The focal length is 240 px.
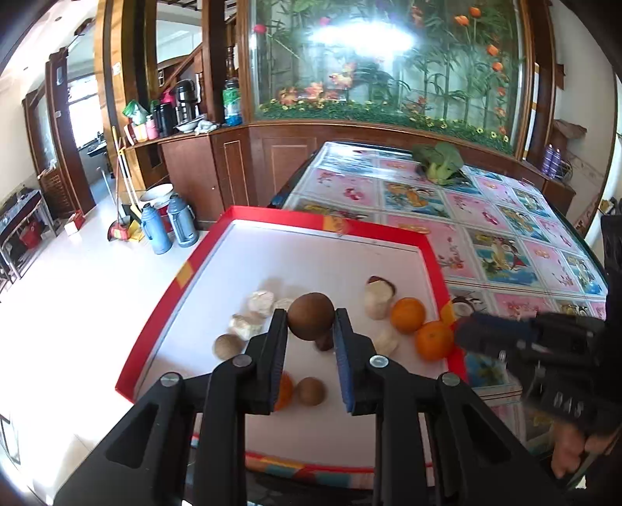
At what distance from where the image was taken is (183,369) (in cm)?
16.1

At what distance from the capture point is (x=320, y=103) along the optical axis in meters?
1.169

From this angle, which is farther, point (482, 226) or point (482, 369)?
point (482, 226)

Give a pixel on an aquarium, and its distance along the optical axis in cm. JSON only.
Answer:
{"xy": [389, 58], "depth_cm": 94.2}

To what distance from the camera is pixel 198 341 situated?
0.601 ft

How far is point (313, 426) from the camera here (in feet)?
0.451

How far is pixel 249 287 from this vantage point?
0.233m

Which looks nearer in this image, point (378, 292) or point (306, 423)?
point (306, 423)

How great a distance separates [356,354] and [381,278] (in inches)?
6.21

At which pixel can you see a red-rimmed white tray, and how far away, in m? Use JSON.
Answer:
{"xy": [218, 253], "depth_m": 0.269}

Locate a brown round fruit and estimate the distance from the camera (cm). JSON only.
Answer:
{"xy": [311, 316], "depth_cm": 11.0}

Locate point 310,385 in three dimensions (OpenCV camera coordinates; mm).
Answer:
(1, 87, 146)

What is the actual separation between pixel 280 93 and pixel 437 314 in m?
1.438

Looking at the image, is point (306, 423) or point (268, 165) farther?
point (268, 165)

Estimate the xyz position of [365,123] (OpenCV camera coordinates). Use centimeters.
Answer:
(31.7, -74.3, 116.6)

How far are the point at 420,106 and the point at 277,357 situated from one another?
4.964 feet

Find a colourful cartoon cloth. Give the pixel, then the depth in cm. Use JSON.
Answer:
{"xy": [505, 241], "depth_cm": 31.6}

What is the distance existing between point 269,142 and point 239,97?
0.351m

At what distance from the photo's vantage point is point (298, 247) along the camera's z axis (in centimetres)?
28.4

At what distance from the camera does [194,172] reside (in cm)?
134.9

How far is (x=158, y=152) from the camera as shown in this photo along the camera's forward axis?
1.596 meters
